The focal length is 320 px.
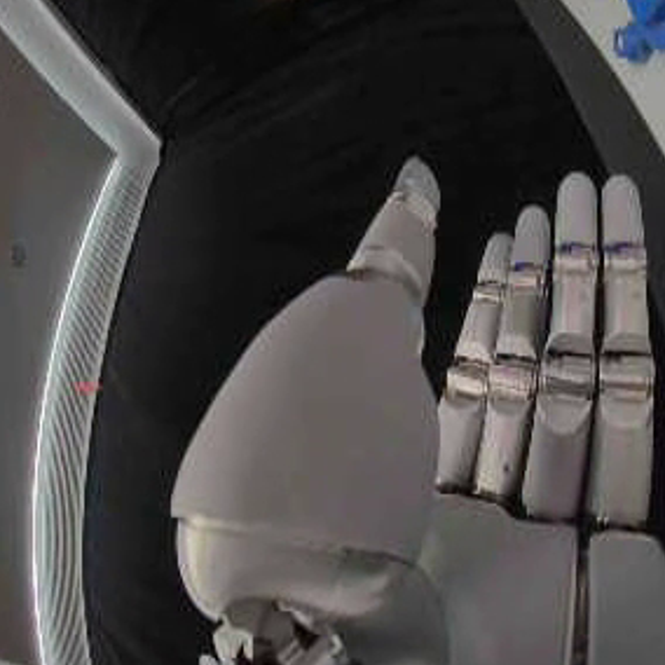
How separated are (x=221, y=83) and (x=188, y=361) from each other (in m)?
1.138

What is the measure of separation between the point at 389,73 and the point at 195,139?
99.7 cm

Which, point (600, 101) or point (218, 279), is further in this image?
point (218, 279)

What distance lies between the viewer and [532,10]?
0.791 ft

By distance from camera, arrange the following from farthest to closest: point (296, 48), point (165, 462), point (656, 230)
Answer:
1. point (296, 48)
2. point (165, 462)
3. point (656, 230)

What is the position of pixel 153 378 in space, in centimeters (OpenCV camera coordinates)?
(-64.5, 13.4, 106.6)

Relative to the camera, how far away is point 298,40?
1.183 meters

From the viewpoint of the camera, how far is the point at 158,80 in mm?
1359

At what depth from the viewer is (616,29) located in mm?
101

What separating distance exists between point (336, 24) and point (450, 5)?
0.481 meters

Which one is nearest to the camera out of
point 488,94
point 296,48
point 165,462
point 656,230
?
point 656,230

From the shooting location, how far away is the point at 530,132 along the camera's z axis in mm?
628

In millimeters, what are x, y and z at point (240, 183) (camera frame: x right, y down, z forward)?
(-349, -420, 1097)

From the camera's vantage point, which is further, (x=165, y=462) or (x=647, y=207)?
(x=165, y=462)

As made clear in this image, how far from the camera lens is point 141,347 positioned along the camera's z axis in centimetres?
115.0

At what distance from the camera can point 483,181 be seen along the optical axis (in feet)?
2.169

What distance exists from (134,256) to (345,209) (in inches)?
44.50

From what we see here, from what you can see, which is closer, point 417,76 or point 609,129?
point 609,129

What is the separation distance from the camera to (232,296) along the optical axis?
95.6 cm

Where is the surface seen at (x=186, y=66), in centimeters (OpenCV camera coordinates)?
(-79.1, -102.2, 131.7)

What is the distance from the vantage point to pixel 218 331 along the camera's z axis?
0.949 meters

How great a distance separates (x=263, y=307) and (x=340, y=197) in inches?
12.68

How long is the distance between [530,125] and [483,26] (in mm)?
420
